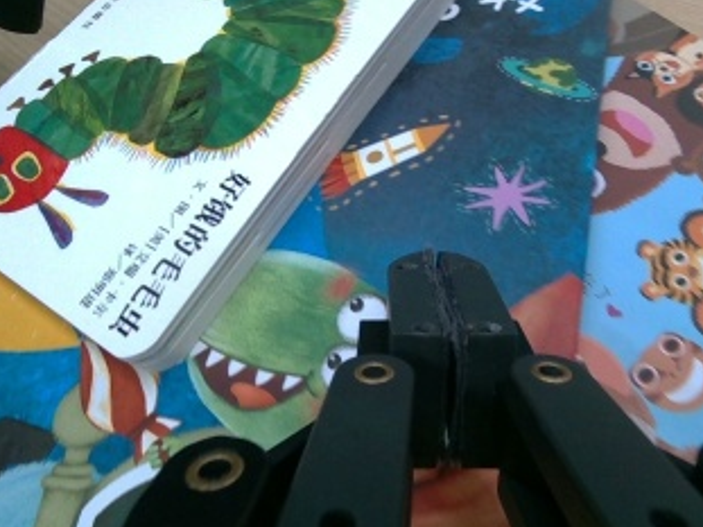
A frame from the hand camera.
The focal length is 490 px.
Operator: dist the point at [16, 141] to the point at [252, 19] (metres)?
Robot: 0.087 metres
Operator: dist the point at [23, 37] to the point at [516, 277] (metres)?
Robot: 0.314 metres
Operator: dist the point at [532, 197] to the point at [374, 136] (metres)?
Robot: 0.052 metres
Operator: Give me the depth of the point at [23, 37]. Give it in metres.
Robot: 0.292 metres
